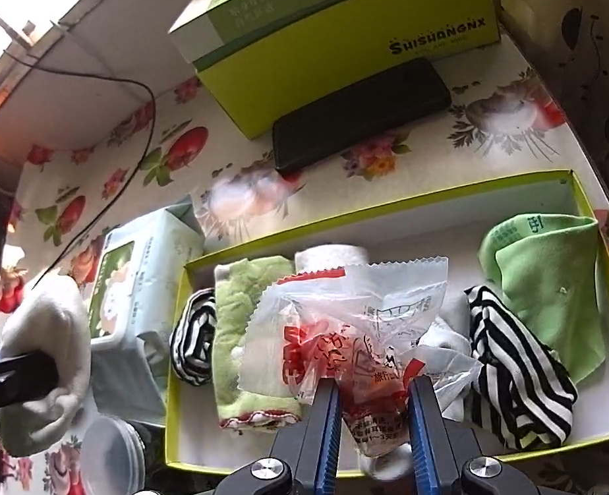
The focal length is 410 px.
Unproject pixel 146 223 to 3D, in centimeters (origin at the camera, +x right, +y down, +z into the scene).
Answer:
(-13.2, -2.2, 32.1)

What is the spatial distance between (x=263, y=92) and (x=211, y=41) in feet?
0.24

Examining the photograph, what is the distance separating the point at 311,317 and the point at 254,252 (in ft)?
0.55

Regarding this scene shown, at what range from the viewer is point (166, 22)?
0.46 metres

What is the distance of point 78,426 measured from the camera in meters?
0.35

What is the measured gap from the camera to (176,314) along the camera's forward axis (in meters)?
0.29

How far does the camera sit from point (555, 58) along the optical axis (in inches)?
12.01

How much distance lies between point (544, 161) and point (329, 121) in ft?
0.61

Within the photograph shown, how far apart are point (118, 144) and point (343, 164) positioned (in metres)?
0.43

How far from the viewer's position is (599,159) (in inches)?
13.83

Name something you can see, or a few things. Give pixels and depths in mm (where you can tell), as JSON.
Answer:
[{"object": "green cloth", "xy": [550, 279], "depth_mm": 176}, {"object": "green towel", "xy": [231, 372]}]

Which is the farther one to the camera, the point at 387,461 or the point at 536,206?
the point at 536,206

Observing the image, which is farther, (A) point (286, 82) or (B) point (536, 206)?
(A) point (286, 82)

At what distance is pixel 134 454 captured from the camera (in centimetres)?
22.4

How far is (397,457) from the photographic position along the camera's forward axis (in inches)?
6.20

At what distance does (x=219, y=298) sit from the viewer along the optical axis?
0.853 ft

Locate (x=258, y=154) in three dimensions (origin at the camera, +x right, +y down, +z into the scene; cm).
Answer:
(-4.7, -9.2, 39.4)

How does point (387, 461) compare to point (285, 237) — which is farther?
point (285, 237)
